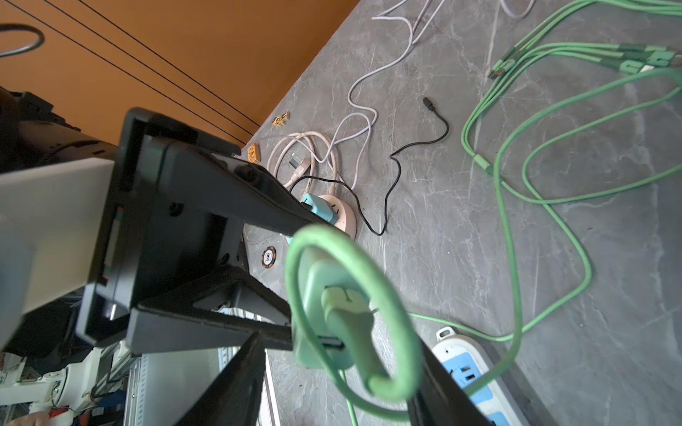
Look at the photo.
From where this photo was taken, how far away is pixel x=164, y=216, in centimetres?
Looks like 10.4 centimetres.
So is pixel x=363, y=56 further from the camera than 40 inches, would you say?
No
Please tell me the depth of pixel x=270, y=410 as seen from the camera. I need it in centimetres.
Somewhere near 36.5 centimetres.
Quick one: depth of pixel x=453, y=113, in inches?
About 12.8 inches from the camera.
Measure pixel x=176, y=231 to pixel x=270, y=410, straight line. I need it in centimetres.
They're about 37.8 centimetres apart.
